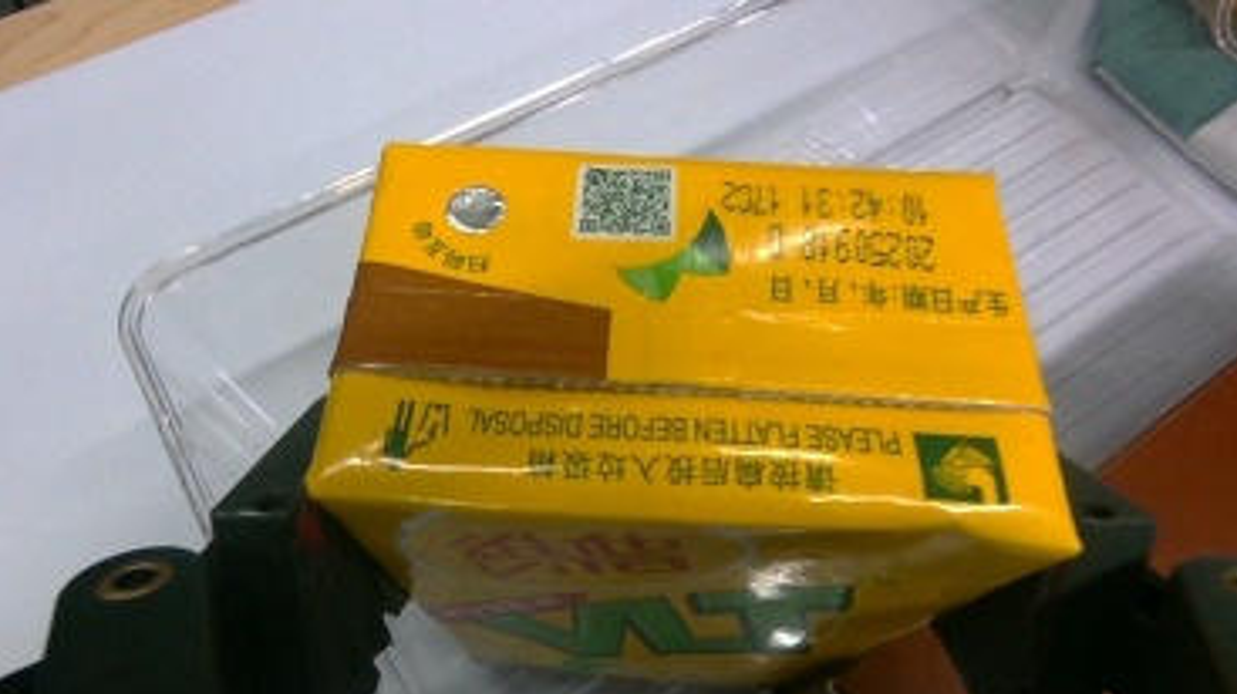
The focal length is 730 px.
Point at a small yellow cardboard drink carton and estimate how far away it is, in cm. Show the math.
Location: (689, 456)
Edge pixels: (329, 399), (1053, 441)
Apparent span = sqrt((1053 - 329)^2 + (441 - 399)^2) = 725 px
True span: about 6.4 cm
Distance from the camera = focal length * true span / apparent span = 730 * 6.4 / 725 = 6.4 cm
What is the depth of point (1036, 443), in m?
0.06
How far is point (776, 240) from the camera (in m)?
0.07
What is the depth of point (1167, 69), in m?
0.22
